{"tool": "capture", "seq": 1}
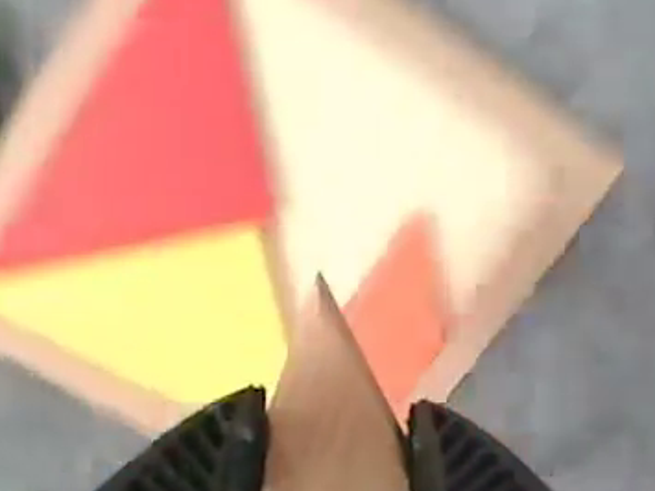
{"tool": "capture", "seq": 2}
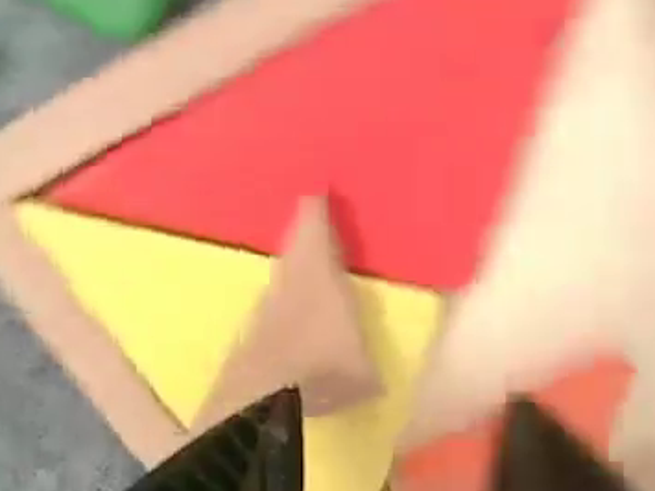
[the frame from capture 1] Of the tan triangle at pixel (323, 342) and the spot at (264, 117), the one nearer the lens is the tan triangle at pixel (323, 342).
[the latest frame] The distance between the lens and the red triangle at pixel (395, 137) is 0.132m.
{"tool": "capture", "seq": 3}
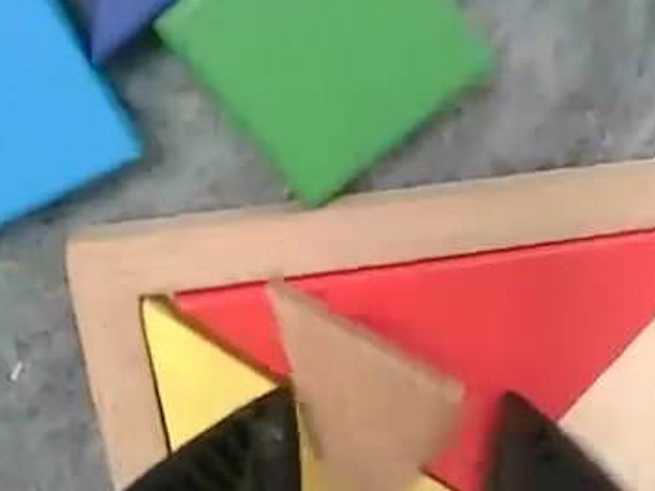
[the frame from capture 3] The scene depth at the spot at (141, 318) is 0.134m.
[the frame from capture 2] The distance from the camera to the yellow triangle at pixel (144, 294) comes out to 0.136m.
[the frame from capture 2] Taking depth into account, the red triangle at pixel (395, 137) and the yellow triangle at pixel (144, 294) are 0.048m apart.
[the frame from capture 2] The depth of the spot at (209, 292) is 0.137m.
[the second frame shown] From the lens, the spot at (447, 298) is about 0.150m away.
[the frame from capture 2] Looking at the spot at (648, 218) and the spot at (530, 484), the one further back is the spot at (648, 218).
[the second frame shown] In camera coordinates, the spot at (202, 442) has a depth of 0.111m.
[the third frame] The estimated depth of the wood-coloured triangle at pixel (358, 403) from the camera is 0.138m.
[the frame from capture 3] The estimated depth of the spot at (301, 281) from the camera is 0.138m.
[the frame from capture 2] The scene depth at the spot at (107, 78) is 0.125m.
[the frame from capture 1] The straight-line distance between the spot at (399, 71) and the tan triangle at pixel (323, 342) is 0.093m.
